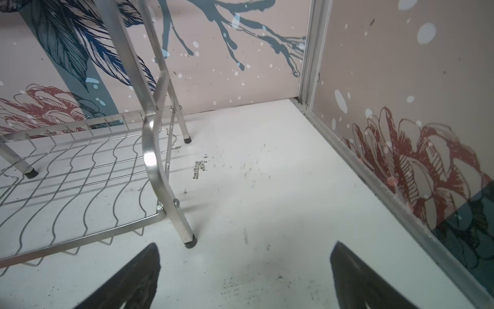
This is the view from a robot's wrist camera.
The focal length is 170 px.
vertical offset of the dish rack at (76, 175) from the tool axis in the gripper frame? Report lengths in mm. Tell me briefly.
Move 108 mm down.
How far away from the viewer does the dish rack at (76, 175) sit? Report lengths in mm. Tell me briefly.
Depth: 347 mm.
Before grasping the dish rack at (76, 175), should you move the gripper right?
No
